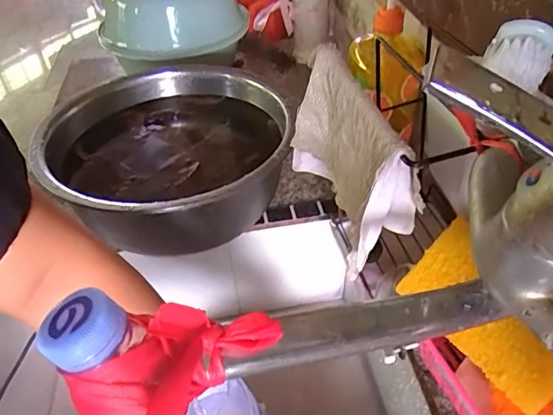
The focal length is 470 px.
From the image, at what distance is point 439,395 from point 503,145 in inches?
10.56

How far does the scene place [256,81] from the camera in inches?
27.62

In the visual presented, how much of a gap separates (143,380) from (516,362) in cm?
25.5

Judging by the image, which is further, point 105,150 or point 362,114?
point 105,150

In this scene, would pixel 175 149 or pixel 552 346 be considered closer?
pixel 552 346

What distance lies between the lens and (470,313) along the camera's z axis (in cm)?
26.6

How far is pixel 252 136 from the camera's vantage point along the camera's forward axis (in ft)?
2.283

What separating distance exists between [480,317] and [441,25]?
39.3 centimetres

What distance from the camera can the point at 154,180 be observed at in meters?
0.623

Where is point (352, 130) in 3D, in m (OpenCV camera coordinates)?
(0.063, -0.064, 0.387)

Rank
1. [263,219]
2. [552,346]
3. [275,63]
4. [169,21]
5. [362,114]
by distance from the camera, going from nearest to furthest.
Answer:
[552,346] → [362,114] → [263,219] → [169,21] → [275,63]

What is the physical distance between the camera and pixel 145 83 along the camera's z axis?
73.5cm

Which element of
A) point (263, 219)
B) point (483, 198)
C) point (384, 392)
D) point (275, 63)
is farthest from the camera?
point (275, 63)

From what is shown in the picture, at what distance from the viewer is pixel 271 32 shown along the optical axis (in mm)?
1159

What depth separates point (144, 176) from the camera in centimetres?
62.8

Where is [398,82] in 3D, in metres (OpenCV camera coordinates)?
(0.153, -0.157, 0.590)

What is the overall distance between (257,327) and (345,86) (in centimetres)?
24.5

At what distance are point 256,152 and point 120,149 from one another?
19.3 centimetres

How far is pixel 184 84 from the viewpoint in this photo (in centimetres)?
74.5

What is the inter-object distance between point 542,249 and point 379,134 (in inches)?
5.95

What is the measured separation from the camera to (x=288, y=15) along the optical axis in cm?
101.5

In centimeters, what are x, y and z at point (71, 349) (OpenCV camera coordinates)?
(-7.8, 5.4, 17.8)

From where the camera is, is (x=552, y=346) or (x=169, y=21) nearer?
(x=552, y=346)
